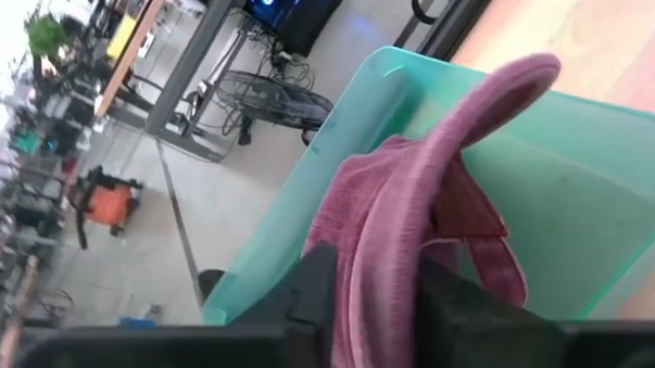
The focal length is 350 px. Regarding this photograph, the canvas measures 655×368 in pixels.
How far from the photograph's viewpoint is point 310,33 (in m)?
2.104

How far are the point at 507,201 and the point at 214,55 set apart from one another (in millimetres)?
2398

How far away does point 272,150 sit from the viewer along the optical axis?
196.0cm

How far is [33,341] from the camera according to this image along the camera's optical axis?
185.8 cm

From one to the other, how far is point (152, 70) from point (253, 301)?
2.470 metres

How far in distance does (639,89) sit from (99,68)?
247.0cm

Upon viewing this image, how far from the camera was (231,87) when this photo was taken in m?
1.551

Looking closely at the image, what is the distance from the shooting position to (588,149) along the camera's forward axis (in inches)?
7.39

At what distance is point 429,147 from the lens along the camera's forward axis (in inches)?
3.41

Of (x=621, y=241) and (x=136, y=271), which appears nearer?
(x=621, y=241)

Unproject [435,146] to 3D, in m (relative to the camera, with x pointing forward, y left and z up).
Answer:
(0.086, -0.026, 0.009)

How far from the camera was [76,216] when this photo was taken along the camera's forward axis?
303.2 centimetres

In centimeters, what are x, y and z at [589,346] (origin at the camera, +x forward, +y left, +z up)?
(3.5, -2.6, -1.6)

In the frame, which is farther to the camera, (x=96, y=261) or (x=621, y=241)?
(x=96, y=261)

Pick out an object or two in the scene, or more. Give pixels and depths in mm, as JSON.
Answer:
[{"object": "bin walls", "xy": [581, 204], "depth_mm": 181}, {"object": "brim", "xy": [494, 89], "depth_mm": 90}]

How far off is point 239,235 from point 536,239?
180.7cm

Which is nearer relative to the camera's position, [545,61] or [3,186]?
[545,61]

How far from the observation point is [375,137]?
260 millimetres
